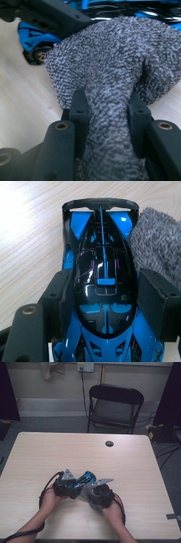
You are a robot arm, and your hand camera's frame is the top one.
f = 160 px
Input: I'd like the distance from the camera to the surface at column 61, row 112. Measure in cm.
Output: ~12.6 cm
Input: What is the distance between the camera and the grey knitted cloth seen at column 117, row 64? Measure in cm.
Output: ~7.2 cm
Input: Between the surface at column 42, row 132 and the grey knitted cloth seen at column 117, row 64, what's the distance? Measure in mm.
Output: ~81 mm
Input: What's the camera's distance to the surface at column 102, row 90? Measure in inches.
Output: ~2.8 in
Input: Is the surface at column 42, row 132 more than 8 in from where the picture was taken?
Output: No
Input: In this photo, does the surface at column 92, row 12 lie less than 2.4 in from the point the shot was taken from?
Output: No
